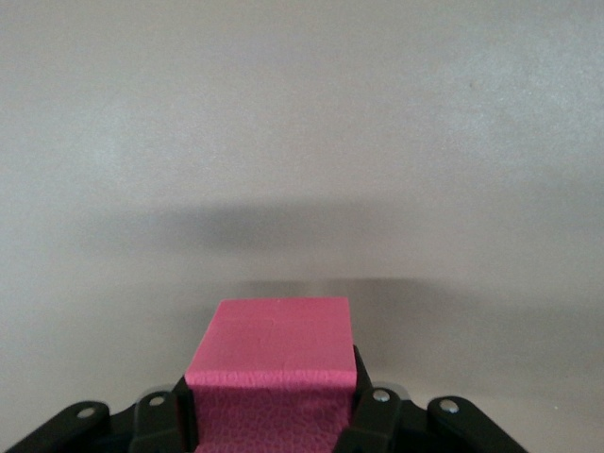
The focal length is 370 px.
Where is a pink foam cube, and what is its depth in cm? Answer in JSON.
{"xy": [271, 373], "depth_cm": 11.7}
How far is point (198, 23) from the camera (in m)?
0.222
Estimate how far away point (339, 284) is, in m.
0.231
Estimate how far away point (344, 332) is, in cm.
14.0
